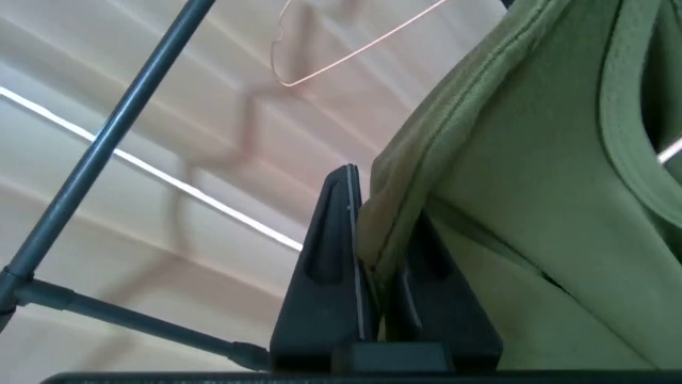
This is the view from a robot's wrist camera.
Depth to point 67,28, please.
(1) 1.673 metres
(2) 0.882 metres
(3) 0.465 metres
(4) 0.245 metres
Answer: (3)
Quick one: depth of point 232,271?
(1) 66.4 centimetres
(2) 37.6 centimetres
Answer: (1)
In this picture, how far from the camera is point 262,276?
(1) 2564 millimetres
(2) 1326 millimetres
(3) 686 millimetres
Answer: (3)
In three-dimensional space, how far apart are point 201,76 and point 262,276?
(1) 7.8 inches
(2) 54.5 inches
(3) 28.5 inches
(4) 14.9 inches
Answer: (4)
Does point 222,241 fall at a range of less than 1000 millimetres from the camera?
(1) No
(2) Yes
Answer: (2)
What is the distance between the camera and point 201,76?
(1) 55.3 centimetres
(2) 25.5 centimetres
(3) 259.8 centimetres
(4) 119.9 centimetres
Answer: (1)
